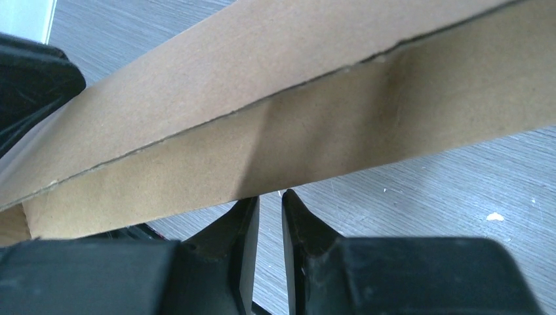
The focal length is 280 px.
### is the surface at (477, 79) closer than 0.03 m to the camera
No.

### Give the range difference of the surface at (531, 259) relative to the surface at (366, 104). Measure in metres.
0.143

### Where along the depth axis is the surface at (130, 128), counting from the camera? Measure in metres.
0.097

### Now find how far the surface at (412, 203) is from the surface at (185, 193). Measure in metres.
0.209

### How far off is the surface at (477, 79) from the surface at (130, 128)? Measure in metres.
0.101

### Based on this photo, what's the distance between the surface at (531, 259) and the surface at (366, 104)? Measure in metres.
0.241

### The surface at (185, 193) vs the surface at (412, 203), which is nearer the lens?
surface at (185, 193)

